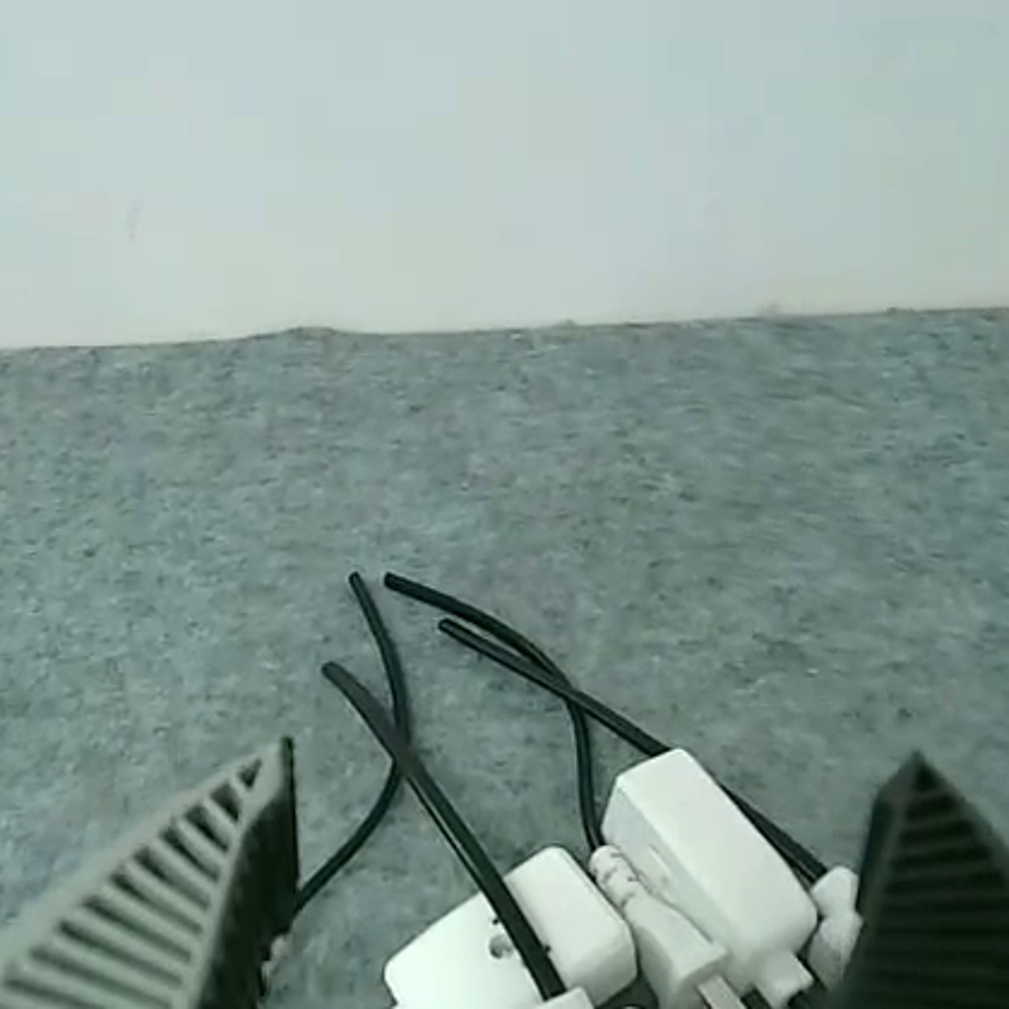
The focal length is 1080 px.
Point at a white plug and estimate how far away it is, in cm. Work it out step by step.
Pixel: (707, 878)
Edges: (679, 908), (765, 836)
Span in the image = √((765 − 679)² + (908 − 836)²) = 112 px
Actual span ≈ 2.4 cm
Depth = focal length × actual span ÷ span in the image = 1080 × 2.4 ÷ 112 = 23.1 cm
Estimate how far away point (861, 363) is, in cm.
33.9
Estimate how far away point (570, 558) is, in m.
0.302
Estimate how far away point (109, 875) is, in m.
0.097
